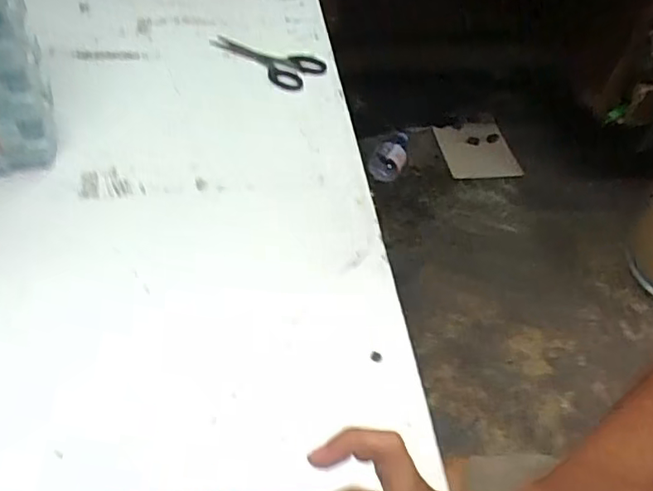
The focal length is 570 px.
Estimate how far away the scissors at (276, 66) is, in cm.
69.3
